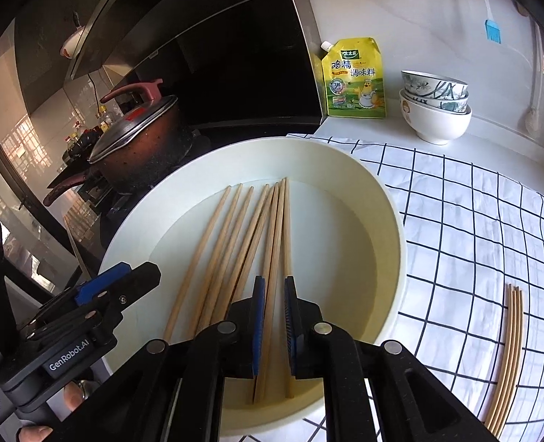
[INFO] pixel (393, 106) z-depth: 36.8 centimetres
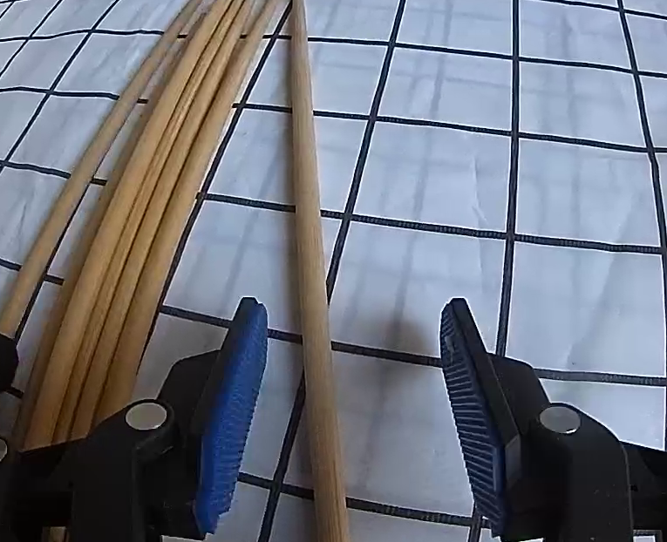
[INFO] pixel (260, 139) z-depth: 17.3 centimetres
